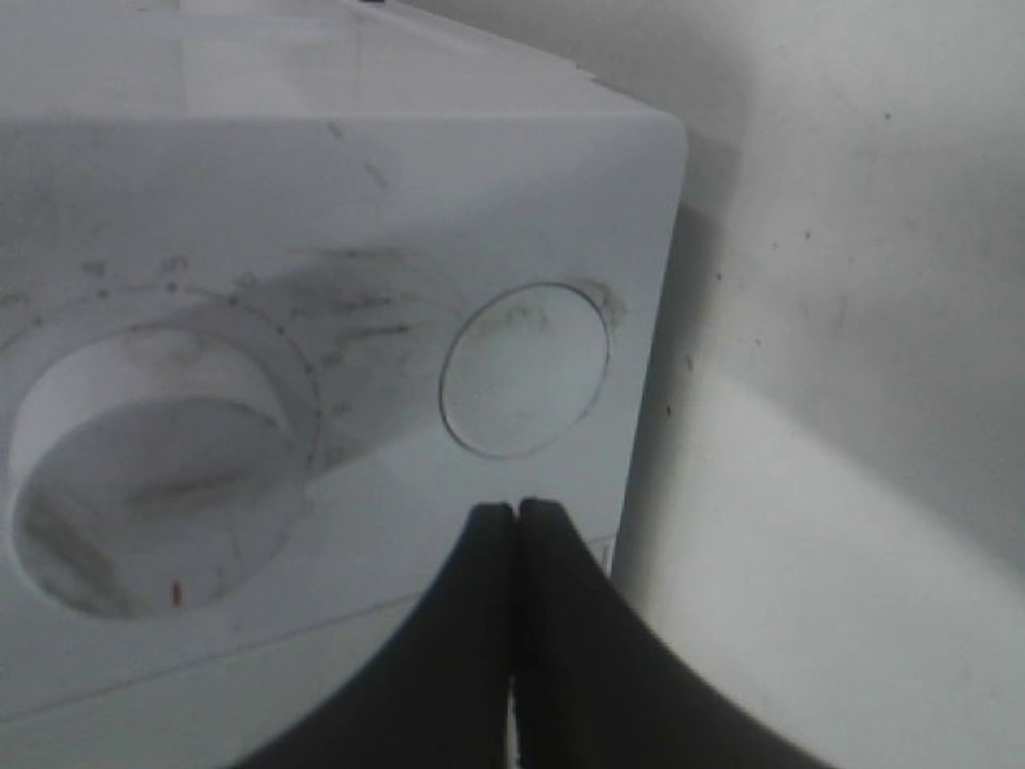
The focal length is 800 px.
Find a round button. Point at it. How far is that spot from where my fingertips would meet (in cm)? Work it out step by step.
Where the fingertips would meet: at (513, 560), depth ≈ 12.0 cm
Round button: at (524, 369), depth ≈ 15.1 cm
Ahead = object depth - fingertip depth = 15.1 - 12.0 = 3.1 cm
Right of the fingertips ≈ 0.2 cm
Down from the fingertips ≈ -2.8 cm
Distance = sqrt(ahead^2 + right^2 + down^2) = sqrt(3.1^2 + 0.2^2 + (-2.8)^2) = 4.2 cm
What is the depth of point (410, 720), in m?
0.066
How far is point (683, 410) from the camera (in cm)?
18.0
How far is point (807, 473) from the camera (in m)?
0.149
